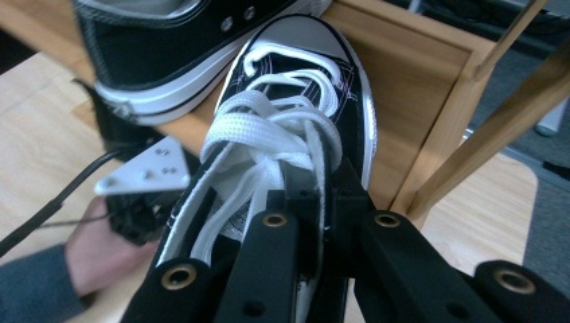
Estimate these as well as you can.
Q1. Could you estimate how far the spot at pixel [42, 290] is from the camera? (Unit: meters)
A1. 0.256 m.

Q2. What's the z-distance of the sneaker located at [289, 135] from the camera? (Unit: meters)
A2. 0.097 m.

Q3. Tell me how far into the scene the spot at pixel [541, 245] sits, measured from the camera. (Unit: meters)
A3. 0.954 m.

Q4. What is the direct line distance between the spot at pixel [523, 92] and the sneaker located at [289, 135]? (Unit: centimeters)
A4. 8.0 cm.

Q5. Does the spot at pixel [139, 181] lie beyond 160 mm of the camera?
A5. Yes.

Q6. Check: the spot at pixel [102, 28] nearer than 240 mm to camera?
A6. Yes.

